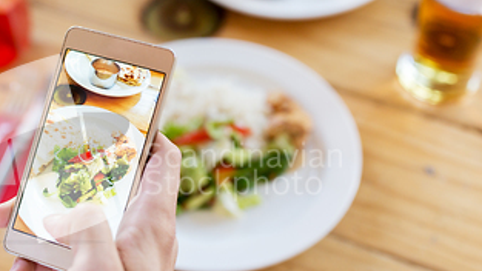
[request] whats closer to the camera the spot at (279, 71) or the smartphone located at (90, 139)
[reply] The smartphone located at (90, 139).
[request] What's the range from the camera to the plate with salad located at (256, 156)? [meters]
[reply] Roughly 0.661 m.
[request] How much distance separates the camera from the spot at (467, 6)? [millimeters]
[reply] Roughly 651 mm.
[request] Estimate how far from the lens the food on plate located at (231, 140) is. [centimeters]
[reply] Roughly 66.5 cm.
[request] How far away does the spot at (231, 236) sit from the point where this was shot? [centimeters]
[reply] Roughly 61.5 cm.
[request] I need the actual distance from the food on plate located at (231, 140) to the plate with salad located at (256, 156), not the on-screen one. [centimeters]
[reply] Roughly 2.6 cm.
